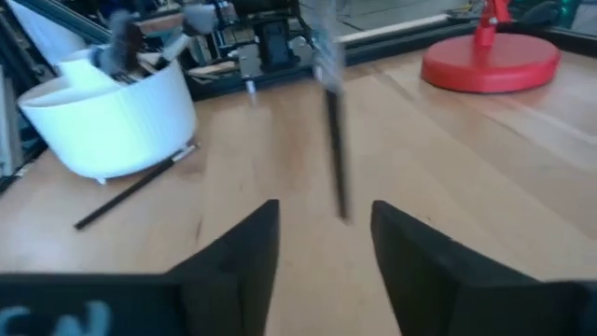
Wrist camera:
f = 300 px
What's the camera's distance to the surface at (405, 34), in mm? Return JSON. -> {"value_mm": 541}
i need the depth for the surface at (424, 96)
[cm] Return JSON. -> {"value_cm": 36.7}
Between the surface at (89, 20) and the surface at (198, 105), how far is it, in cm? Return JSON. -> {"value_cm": 16.7}
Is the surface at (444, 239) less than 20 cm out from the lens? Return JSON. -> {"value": true}
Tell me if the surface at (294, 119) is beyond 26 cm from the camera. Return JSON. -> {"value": true}
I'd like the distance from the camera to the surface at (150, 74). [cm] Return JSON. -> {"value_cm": 28.6}
